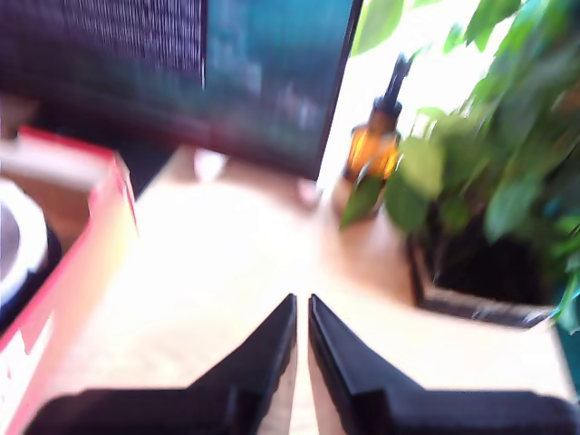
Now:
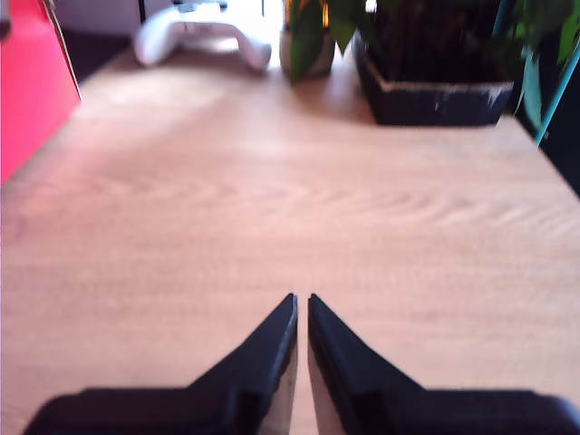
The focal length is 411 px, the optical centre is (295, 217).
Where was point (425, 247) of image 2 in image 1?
out of view
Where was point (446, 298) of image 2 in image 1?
out of view
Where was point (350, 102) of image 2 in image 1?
[392, 268]
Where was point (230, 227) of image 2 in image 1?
out of view
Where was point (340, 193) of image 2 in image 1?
hidden
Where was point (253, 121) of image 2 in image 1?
[298, 286]
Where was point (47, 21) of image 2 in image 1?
[123, 197]
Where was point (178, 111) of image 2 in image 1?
[230, 258]
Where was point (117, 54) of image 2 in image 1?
[176, 155]
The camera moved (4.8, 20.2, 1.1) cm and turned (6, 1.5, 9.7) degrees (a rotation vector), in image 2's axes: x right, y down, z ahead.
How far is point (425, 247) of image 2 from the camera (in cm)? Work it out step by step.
Same point in image 1: out of view, so can't triangulate
Depth by eye ≈ 27.3 cm
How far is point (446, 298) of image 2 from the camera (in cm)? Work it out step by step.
Same point in image 1: out of view, so can't triangulate
Depth by eye ≈ 24.2 cm
